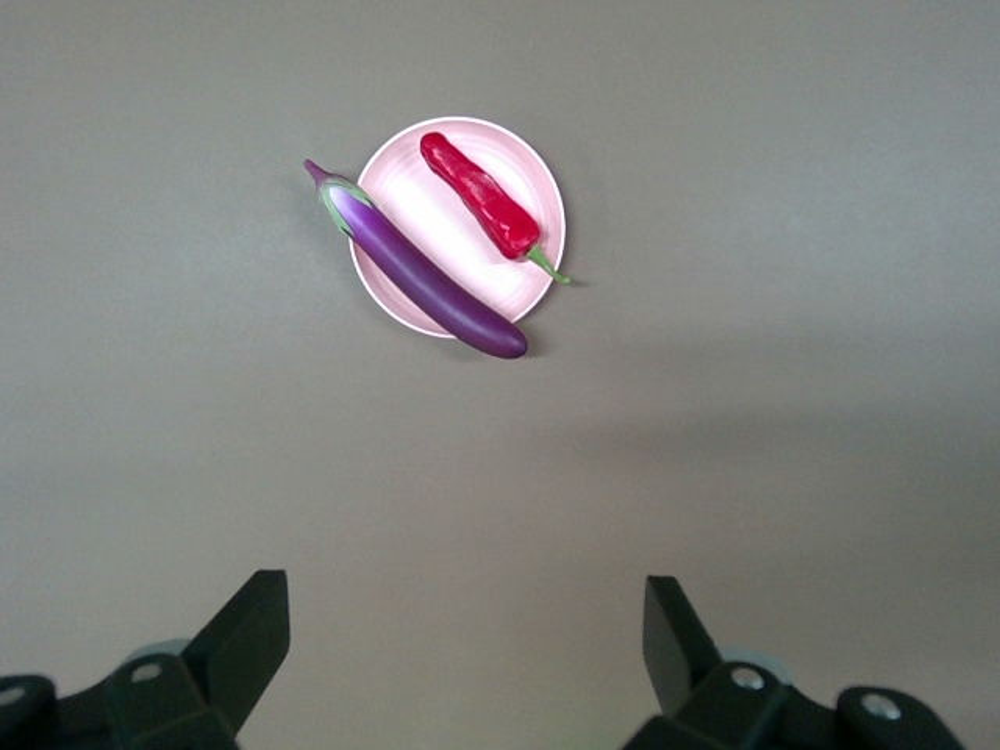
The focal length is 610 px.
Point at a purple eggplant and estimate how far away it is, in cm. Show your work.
Position in the image: (432, 289)
Edges: (315, 182), (513, 357)
Span in the image = √((513 − 315)² + (357 − 182)²) = 264 px
Real span ≈ 22.6 cm
Distance from the camera = focal length × real span ÷ span in the image = 610 × 22.6 ÷ 264 = 52.2 cm
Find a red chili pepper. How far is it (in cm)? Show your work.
Position in the image: (516, 233)
Edges: (431, 133), (552, 277)
Span in the image = √((552 − 431)² + (277 − 133)²) = 188 px
Real span ≈ 16.3 cm
Distance from the camera = focal length × real span ÷ span in the image = 610 × 16.3 ÷ 188 = 52.9 cm
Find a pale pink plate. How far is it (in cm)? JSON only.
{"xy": [397, 178], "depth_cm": 56.3}
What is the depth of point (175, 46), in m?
0.550
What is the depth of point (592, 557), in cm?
62.2
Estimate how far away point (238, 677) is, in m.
0.122
